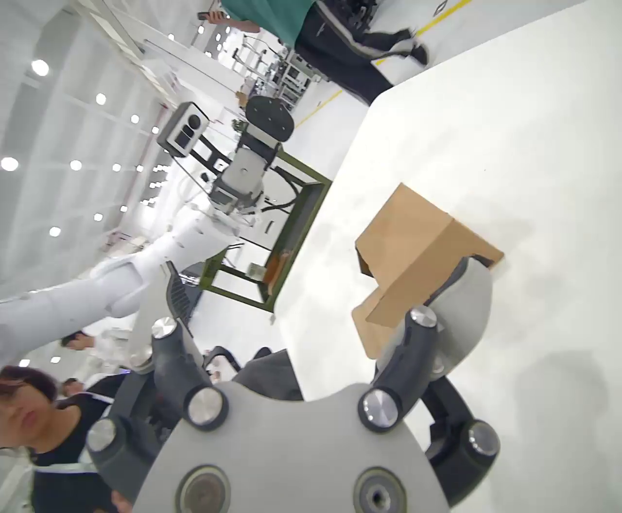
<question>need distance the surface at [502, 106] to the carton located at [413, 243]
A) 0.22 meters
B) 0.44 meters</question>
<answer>A</answer>
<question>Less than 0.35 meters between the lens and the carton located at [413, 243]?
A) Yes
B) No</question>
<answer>A</answer>
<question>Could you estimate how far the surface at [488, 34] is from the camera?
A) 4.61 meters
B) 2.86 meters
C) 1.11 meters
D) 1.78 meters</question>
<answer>C</answer>
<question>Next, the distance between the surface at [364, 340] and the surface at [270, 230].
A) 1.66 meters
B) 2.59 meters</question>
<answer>A</answer>
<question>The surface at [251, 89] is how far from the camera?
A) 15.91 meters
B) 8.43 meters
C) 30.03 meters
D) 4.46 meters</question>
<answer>D</answer>
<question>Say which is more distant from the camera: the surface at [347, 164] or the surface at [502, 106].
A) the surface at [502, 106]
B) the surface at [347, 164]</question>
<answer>B</answer>
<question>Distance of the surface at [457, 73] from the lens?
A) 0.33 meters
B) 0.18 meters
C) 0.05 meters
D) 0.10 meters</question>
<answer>A</answer>
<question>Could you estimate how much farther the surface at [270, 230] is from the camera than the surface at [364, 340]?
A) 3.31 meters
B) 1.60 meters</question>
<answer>B</answer>
